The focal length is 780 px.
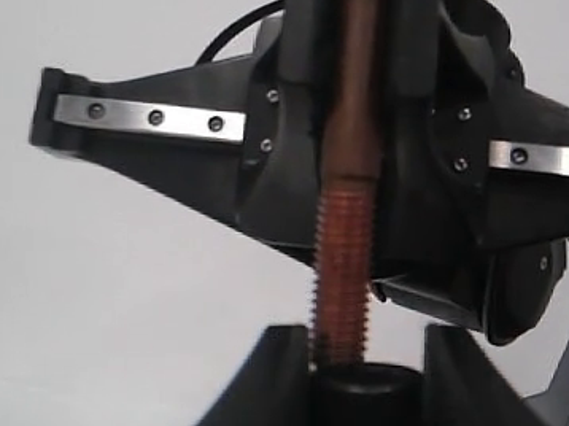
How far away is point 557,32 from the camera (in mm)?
709

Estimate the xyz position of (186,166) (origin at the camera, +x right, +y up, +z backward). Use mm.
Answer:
(-24, 12, -196)

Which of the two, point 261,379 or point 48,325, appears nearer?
point 261,379

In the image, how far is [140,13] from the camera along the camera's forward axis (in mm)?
793

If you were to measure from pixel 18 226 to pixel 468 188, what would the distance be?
29.57 inches

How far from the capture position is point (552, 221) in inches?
7.21

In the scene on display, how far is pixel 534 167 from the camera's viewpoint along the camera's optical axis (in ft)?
0.588

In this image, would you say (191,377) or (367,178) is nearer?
(367,178)

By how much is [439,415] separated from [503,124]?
0.339 feet

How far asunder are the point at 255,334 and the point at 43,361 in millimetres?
231

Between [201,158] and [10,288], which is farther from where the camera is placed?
[10,288]

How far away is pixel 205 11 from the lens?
30.66 inches

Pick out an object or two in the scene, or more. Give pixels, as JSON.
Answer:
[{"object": "upright bolt", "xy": [353, 135]}]

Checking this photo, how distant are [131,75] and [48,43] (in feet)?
0.300

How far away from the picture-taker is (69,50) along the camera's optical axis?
81.4 centimetres

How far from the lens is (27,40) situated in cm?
82.1

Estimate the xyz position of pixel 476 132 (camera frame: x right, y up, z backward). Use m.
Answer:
(0.045, 0.019, -0.180)

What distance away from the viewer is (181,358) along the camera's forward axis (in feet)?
2.771
